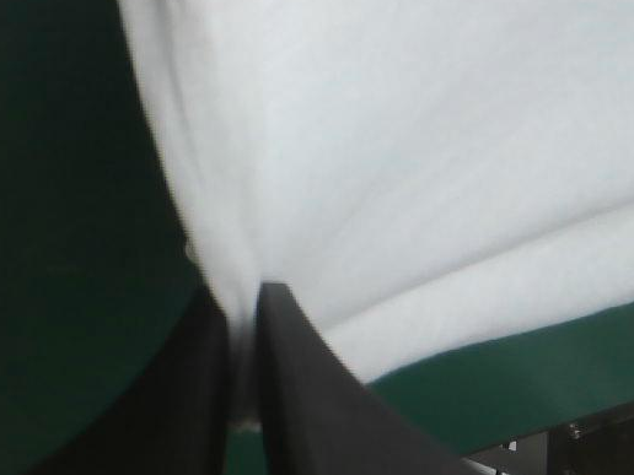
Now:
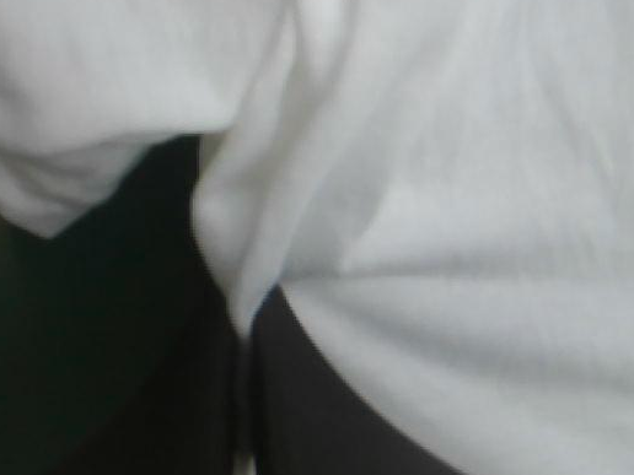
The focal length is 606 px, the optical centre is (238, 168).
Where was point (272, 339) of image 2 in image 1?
on the gripper
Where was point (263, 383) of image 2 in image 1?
on the gripper
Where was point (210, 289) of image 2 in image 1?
on the gripper
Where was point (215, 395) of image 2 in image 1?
on the gripper
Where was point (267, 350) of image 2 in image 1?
on the gripper
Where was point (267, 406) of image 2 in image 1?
on the gripper
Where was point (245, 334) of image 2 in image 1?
on the gripper
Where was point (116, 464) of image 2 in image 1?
on the gripper
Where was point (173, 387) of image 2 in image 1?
on the gripper
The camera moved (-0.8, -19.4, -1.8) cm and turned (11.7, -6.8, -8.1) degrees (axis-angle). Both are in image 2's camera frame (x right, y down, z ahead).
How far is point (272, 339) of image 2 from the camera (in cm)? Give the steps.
Match in image 1: it moves with the camera, so can't triangulate
Estimated depth: about 9.3 cm
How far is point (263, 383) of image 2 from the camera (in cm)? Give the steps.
Match in image 1: it moves with the camera, so can't triangulate
Estimated depth: about 8.5 cm
